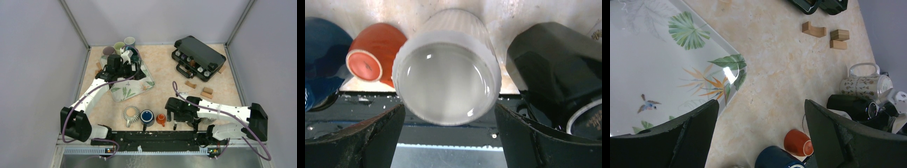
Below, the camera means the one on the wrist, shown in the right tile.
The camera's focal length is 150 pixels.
how far from the floral white tray at pixel <652, 70> are the gripper tips right now
=> about 216 mm
